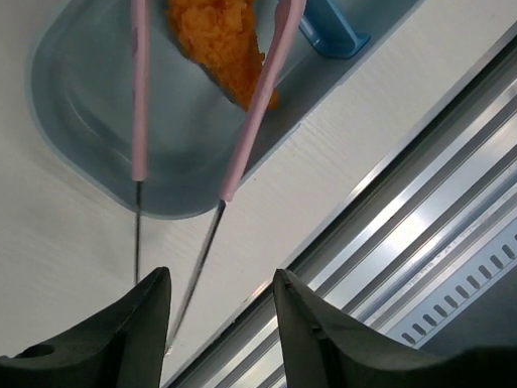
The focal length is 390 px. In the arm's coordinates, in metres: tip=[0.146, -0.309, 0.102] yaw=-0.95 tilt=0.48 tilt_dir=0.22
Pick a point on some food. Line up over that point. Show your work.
Food: pixel (212, 15)
Spot straight below the gripper: (195, 198)
Offset right in the image ≈ 0.004 m
Offset up in the image ≈ 0.092 m
Image right, in the arm's axes = (cos(yaw), sin(yaw)) = (cos(-0.95), sin(-0.95)) = (0.582, -0.813)
Image up, in the arm's axes = (-sin(yaw), cos(yaw)) = (0.813, 0.582)
Move = offset right · image right + offset up · image up = 0.004 · (0.582, -0.813) + 0.092 · (0.813, 0.582) = (0.077, 0.050) m
New position = tip + move = (0.146, -0.309) + (0.077, 0.050) = (0.223, -0.259) m
Length of the move = √(0.077² + 0.050²) = 0.092 m
Lined up already (within 0.02 m)? 0.092 ≥ 0.02, so no
